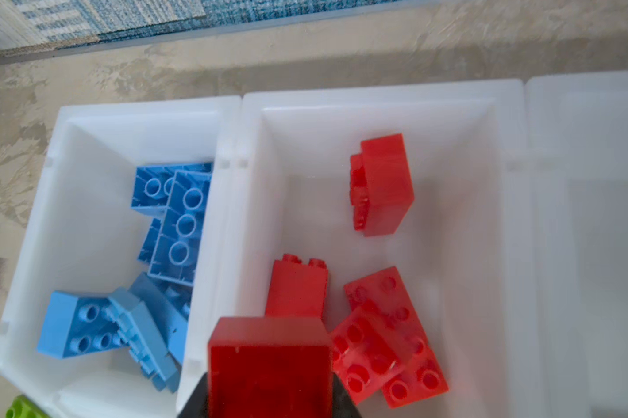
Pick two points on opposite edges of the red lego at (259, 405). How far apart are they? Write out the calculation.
Actual size: about 3.0 cm
Opposite edges: (207, 405), (331, 405)
Size in pixels = 331 - 207 = 124 px
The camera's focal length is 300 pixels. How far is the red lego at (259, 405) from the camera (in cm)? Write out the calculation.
Distance from the camera = focal length * actual size / size in pixels = 300 * 3.0 / 124 = 7.3 cm
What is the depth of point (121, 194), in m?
0.220
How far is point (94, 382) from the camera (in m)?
0.192
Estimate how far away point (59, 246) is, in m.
0.178
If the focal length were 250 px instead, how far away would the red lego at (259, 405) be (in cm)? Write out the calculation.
Distance from the camera = focal length * actual size / size in pixels = 250 * 3.0 / 124 = 6.0 cm
